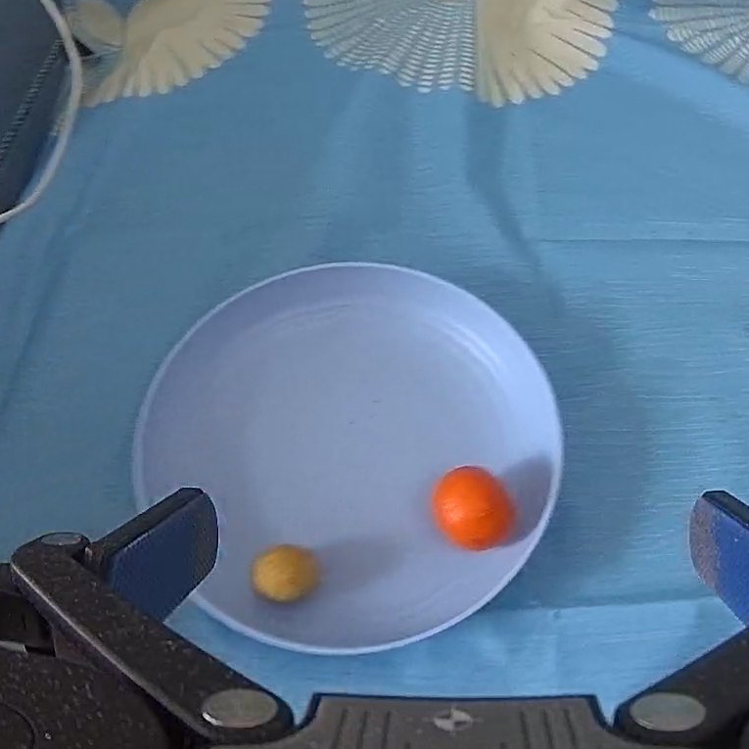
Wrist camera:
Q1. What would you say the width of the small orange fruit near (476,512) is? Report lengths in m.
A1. I'd estimate 0.037 meters.

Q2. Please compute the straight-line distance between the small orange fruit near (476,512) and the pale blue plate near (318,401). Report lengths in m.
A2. approx 0.101 meters

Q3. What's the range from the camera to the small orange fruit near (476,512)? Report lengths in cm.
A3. I'd say 28.9 centimeters.

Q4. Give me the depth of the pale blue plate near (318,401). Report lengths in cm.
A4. The camera is 34.5 centimeters from the pale blue plate near (318,401).

